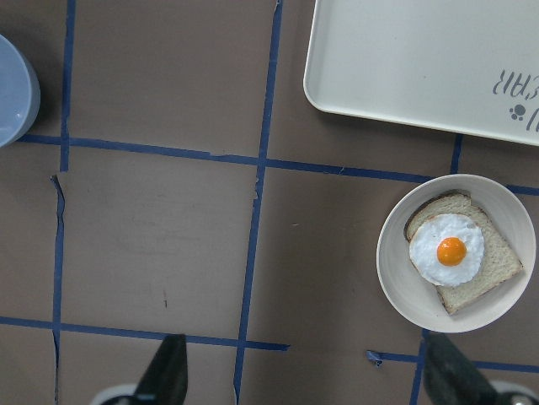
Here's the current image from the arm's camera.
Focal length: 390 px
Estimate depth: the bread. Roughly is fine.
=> 0.49 m
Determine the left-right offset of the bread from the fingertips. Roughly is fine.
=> right 0.27 m
